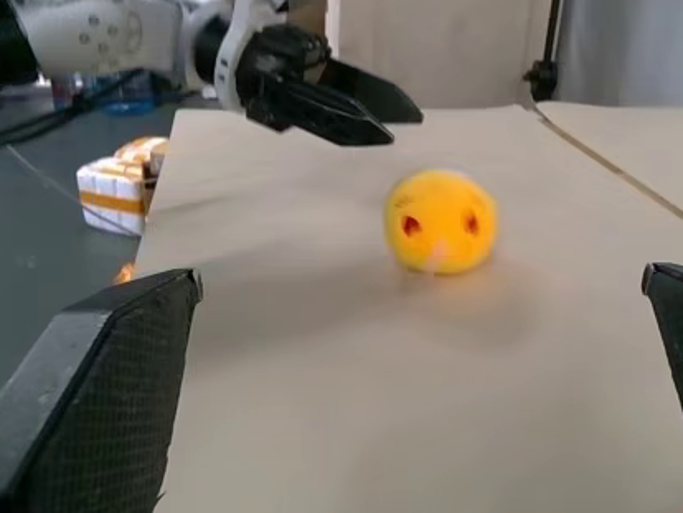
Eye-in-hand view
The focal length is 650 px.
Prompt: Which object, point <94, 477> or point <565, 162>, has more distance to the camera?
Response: Point <565, 162>, by depth.

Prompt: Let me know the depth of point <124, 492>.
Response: Approximately 7.4 centimetres.

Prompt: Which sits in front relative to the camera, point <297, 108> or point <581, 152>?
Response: The nearer one is point <297, 108>.

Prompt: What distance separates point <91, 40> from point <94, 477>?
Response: Roughly 36.6 centimetres in a straight line.

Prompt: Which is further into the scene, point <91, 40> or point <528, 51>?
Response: It would be point <528, 51>.

